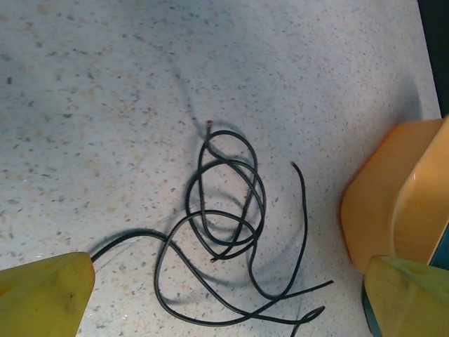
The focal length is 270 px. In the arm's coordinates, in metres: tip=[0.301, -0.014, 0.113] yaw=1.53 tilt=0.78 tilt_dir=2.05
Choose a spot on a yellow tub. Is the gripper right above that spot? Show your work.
Yellow tub: at (395, 210)
Spot straight below the gripper: (124, 208)
Error right in the image ≈ 0.243 m
Error up in the image ≈ -0.029 m
Image right, in the arm's axes = (cos(yaw), sin(yaw)) = (cos(1.53), sin(1.53)) = (0.041, 0.999)
Image up, in the arm's axes = (-sin(yaw), cos(yaw)) = (-0.999, 0.041)
Move = error right · image right + error up · image up = 0.243 · (0.041, 0.999) + (-0.029) · (-0.999, 0.041) = (0.039, 0.242) m
Goal = tip + move = (0.301, -0.014) + (0.039, 0.242) = (0.340, 0.228) m
Distance to move = √(0.039² + 0.242²) = 0.245 m
Lined up (within 0.02 m)? 0.245 ≥ 0.02, so no
